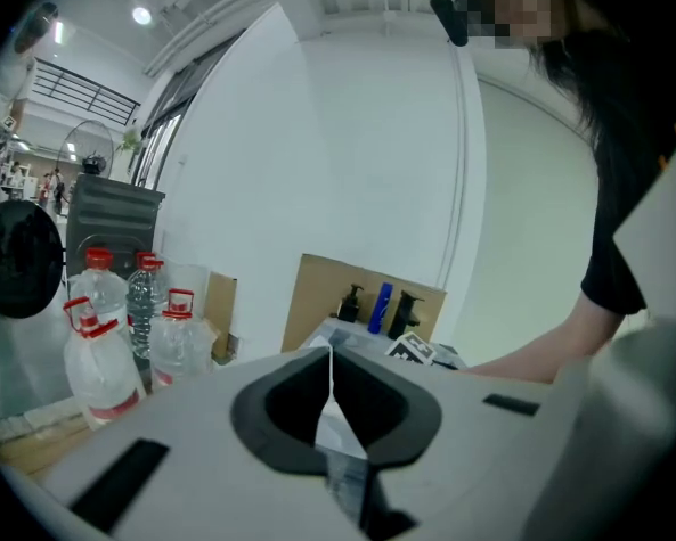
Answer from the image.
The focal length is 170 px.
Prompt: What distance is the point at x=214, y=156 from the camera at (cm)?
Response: 86.1

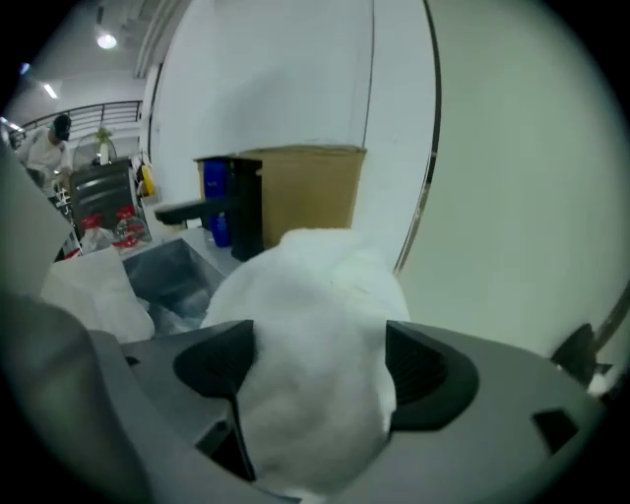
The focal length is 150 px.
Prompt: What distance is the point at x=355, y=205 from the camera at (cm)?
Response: 22.0

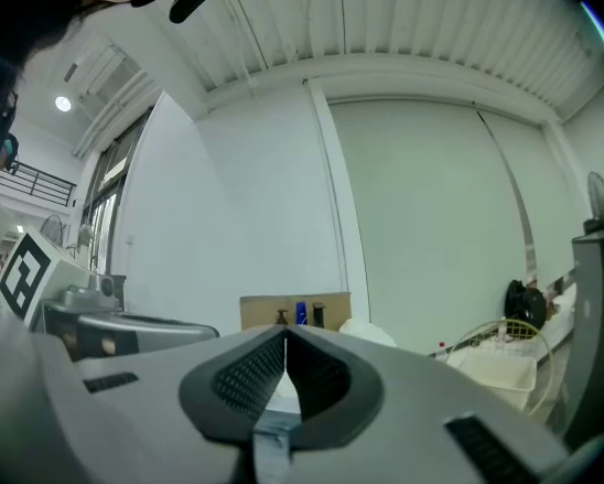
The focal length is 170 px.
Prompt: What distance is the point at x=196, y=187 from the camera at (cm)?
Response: 109.3

